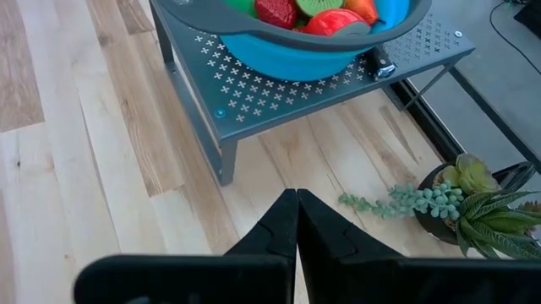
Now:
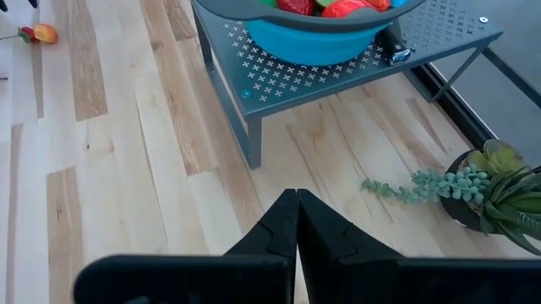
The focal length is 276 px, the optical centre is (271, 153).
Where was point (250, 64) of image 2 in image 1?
[223, 76]
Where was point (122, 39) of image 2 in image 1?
[59, 29]
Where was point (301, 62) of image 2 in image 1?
[283, 77]
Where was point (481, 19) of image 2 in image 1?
[456, 33]
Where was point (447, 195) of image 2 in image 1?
[424, 211]
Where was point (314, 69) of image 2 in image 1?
[296, 83]
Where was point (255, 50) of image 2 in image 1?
[228, 58]
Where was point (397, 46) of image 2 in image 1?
[382, 61]
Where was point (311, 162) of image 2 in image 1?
[286, 176]
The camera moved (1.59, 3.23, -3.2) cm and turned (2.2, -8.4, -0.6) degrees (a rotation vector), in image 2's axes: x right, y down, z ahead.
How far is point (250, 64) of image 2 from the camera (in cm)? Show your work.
Same point in image 1: (223, 76)
Lens distortion: small
With the camera's turn undone = (223, 76) rotated by (-2.2, 8.4, 0.6) degrees = (265, 88)
Parallax in y = 88 - 64 = 24 px
Pixels from centre = 88 - 153 = -65 px
Depth = (focal length · move down - pixels from centre · move ahead) / parallax = (276 · 3.23 - (-65) · (-3.2)) / 24 = (891.48 - 208) / 24 = 683.48 / 24 = 28.5 cm
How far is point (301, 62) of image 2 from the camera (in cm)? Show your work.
Same point in image 1: (283, 77)
Lens distortion: small
With the camera's turn undone = (283, 77) rotated by (-2.2, 8.4, 0.6) degrees = (325, 87)
Parallax in y = 87 - 62 = 25 px
Pixels from centre = 87 - 153 = -66 px
Depth = (focal length · move down - pixels from centre · move ahead) / parallax = (276 · 3.23 - (-66) · (-3.2)) / 25 = (891.48 - 211.2) / 25 = 680.28 / 25 = 27.2 cm
